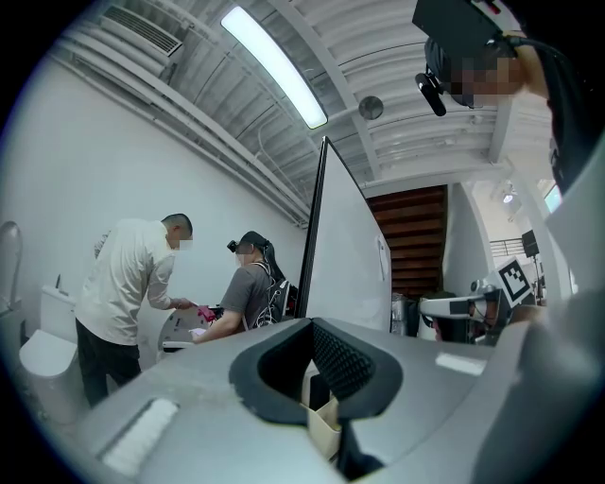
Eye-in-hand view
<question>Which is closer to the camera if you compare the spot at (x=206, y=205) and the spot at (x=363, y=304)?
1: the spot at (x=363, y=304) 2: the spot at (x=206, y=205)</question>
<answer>1</answer>
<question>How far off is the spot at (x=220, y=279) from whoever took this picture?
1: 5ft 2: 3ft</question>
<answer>1</answer>
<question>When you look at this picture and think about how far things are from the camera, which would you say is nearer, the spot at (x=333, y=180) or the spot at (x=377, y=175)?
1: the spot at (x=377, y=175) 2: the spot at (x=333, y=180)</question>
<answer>2</answer>
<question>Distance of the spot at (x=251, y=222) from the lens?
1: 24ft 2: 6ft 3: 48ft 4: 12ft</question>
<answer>2</answer>
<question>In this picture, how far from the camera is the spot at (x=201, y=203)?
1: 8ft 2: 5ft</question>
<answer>2</answer>
